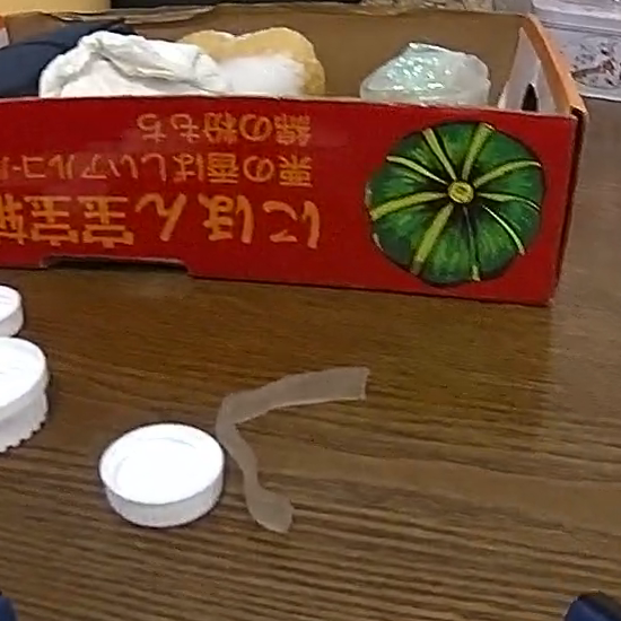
What's the cap @ [163, 473]'s width? No need to be exact.
roughly 0.03m

Could you tell me how far apart the cap @ [163, 473] and the red cardboard box @ [332, 193] really are? No need to be exact.
roughly 0.12m

What's the camera depth reading for the red cardboard box? No need to be exact.
roughly 0.27m

